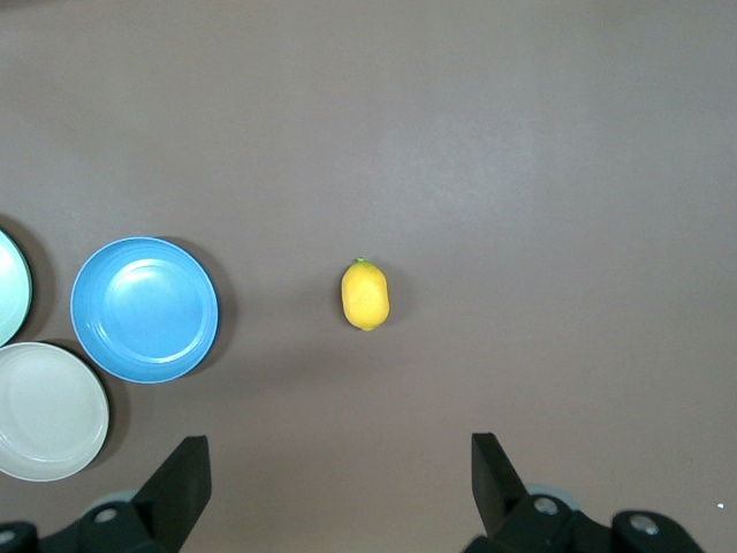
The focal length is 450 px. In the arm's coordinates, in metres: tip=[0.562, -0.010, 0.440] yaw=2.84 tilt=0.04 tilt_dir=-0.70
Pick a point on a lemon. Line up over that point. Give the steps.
Lemon: at (364, 290)
Spot straight below the gripper: (372, 294)
Offset right in the picture ≈ -0.009 m
Offset up in the picture ≈ 0.006 m
Picture right, in the arm's axes = (cos(yaw), sin(yaw)) = (cos(2.84), sin(2.84)) = (-0.955, 0.297)
Picture up, in the arm's axes = (-sin(yaw), cos(yaw)) = (-0.297, -0.955)
Move = offset right × picture right + offset up × picture up = -0.009 × (-0.955, 0.297) + 0.006 × (-0.297, -0.955) = (0.007, -0.008) m
Goal = tip + move = (0.562, -0.010) + (0.007, -0.008) = (0.569, -0.018) m
Distance to move = √(0.007² + (-0.008)²) = 0.011 m
Already lined up (within 0.02 m)? 0.011 < 0.02, so yes
